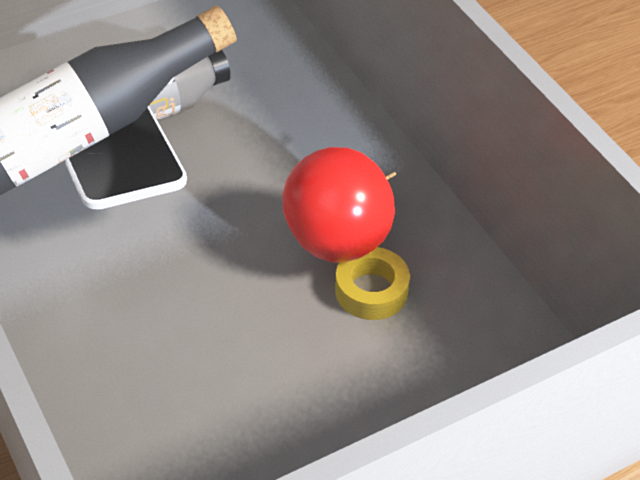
So how far is pixel x=238, y=171 from the bottle seen at x=97, y=95 (centimeters)? Format: JSON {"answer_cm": 16}
Estimate how far from the lens the bottle seen at x=97, y=95 is. Answer in centimeters. Format: JSON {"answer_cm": 86}
delta depth pixel x=547, y=254 vs pixel x=471, y=462 (centimeters)? Format: JSON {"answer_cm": 19}
How far away from the viewer does pixel x=497, y=171 sit (centimeters)? Format: JSON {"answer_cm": 89}
